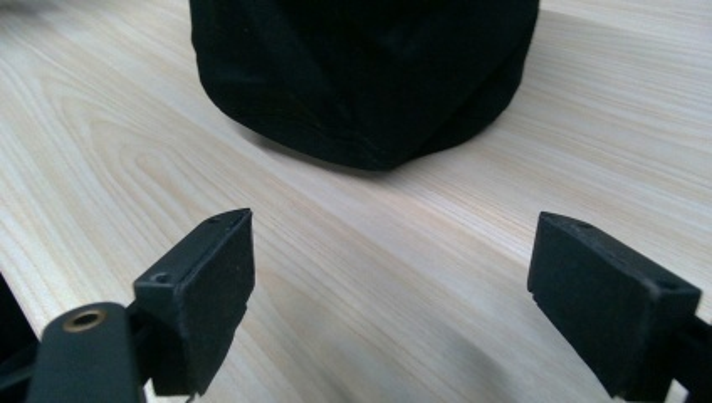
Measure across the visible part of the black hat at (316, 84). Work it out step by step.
Real size ≈ 14.8 cm
Edges: (204, 84), (518, 84)
Apparent size = 518 − 204 = 314 px
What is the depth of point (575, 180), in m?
0.17
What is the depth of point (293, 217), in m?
0.16
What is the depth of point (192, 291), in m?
0.06
